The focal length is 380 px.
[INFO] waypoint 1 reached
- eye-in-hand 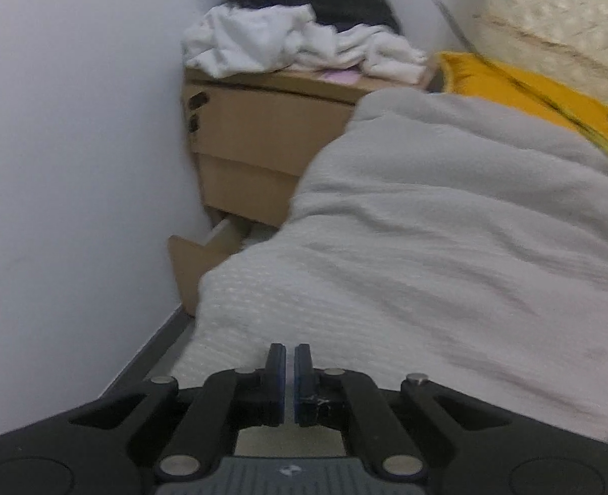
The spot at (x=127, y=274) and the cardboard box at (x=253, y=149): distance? Around 33.6 cm.
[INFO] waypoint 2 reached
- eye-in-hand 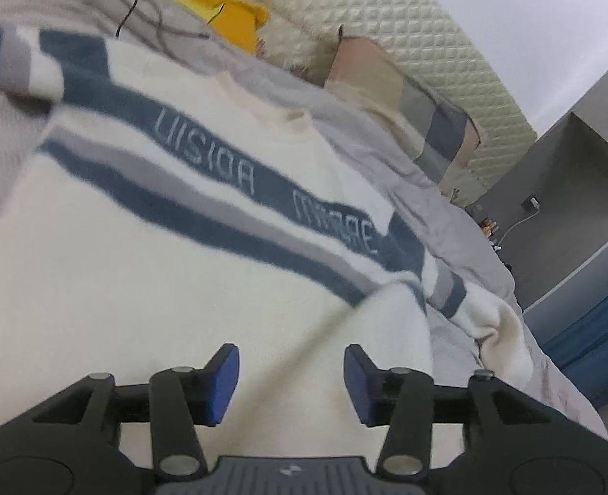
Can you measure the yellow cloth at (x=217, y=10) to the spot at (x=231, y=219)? roughly 66.2 cm
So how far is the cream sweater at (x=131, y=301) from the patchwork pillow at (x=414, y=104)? approx 109.9 cm
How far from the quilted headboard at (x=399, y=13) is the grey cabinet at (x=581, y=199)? The distance is about 132.4 cm.
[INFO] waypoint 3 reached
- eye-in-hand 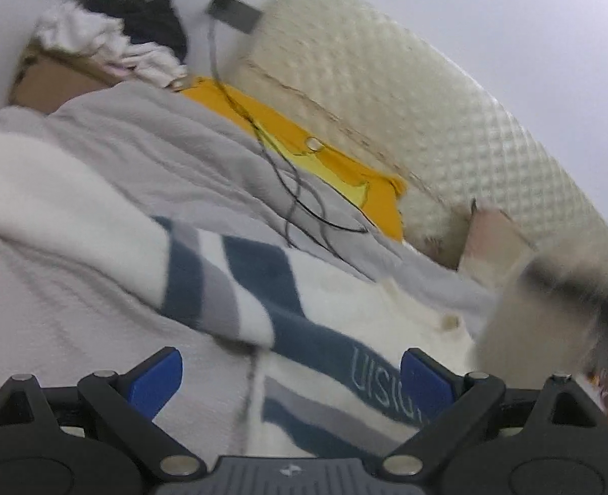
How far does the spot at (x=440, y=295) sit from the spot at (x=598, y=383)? Straight line: 141.4 cm.
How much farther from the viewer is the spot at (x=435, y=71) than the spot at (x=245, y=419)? 68.9 cm more distance.
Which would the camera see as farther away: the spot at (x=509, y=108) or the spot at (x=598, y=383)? That's the spot at (x=598, y=383).
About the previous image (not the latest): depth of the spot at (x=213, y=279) The camera is 28.2 cm from the spot at (x=213, y=279).
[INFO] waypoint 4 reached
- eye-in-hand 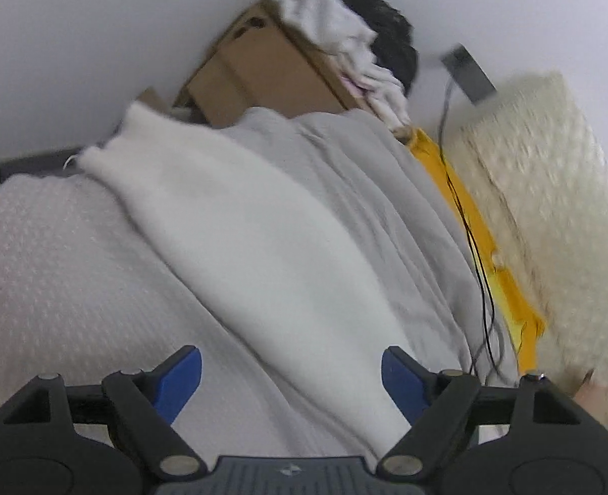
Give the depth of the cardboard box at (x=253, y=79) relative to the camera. Its depth is about 76.3 cm.
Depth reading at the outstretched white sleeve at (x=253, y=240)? The camera is 23.9 cm from the outstretched white sleeve at (x=253, y=240).
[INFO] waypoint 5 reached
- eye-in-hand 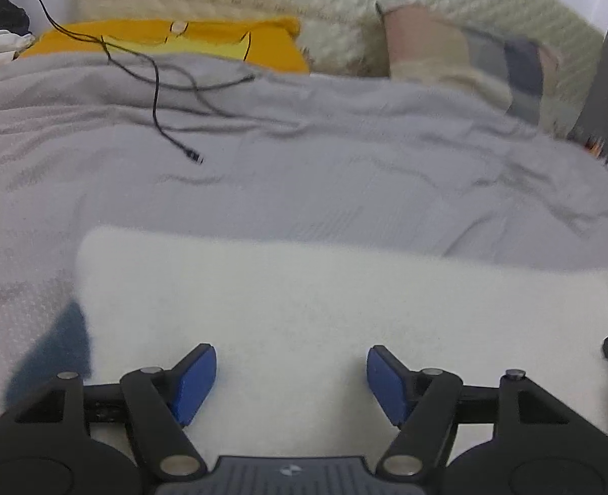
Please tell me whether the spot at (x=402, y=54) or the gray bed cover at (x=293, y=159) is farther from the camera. My answer is the spot at (x=402, y=54).
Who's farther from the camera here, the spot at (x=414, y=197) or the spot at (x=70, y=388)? the spot at (x=414, y=197)
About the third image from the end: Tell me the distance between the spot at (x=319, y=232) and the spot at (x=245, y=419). ~41.6 cm
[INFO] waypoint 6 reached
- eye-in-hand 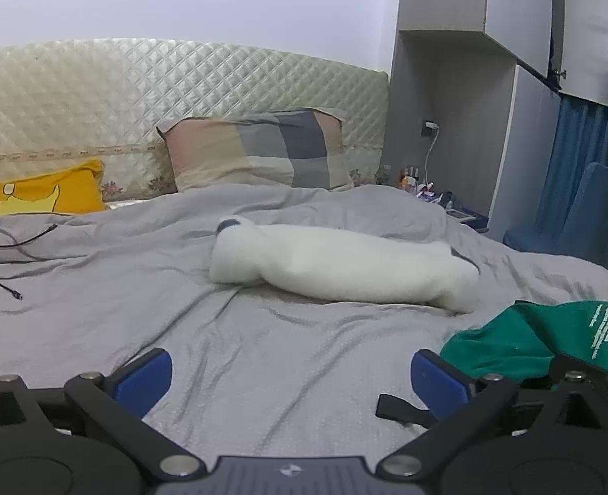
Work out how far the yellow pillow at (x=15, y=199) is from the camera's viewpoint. Close to 75.7 cm.
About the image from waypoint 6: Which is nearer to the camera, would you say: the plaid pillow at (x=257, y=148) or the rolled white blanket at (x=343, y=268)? The rolled white blanket is closest.
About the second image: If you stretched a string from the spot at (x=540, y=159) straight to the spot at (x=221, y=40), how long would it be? Around 157.4 cm.
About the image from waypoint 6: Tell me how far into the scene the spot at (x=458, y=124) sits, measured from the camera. About 177.2 cm from the camera.
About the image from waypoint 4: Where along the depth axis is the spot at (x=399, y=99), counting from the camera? Close to 77.0 cm.
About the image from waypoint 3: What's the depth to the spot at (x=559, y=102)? It's 101.6 cm away.
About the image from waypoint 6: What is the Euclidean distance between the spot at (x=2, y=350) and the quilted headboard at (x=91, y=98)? approx 91.0 cm
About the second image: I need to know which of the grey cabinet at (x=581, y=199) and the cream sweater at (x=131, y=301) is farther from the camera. The farther one is the grey cabinet.
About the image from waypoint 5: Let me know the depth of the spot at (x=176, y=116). About 47.7 cm from the camera.
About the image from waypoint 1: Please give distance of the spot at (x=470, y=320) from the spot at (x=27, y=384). Around 66.4 cm, point to point.
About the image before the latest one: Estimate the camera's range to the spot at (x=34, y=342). Somewhere near 18.7 cm.
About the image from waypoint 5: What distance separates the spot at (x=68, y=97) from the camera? Around 42.3 cm.
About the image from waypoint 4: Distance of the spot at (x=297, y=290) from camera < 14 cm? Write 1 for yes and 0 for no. 0
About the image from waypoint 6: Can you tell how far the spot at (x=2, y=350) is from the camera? About 34.7 cm.
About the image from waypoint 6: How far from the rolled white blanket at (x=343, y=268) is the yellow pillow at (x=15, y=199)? Estimated: 83.2 cm.
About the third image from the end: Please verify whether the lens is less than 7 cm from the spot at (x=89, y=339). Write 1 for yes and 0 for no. 0
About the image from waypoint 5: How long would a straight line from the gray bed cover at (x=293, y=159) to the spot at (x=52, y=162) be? Best guess: 28.8 cm.
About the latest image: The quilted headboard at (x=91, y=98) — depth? Its depth is about 97.3 cm.
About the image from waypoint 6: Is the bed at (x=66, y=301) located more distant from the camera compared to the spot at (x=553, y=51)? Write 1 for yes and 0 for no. 0
